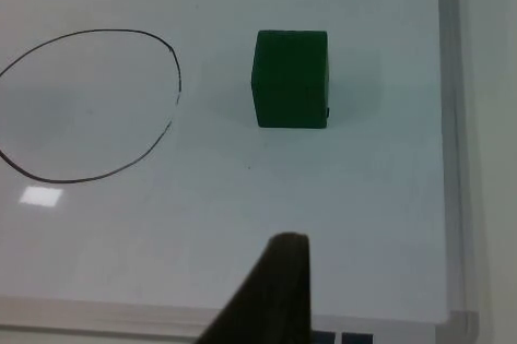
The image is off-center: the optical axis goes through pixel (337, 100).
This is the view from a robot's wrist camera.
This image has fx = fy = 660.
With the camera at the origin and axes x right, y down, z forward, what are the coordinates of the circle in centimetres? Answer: (-18.6, 0.4, 49.0)
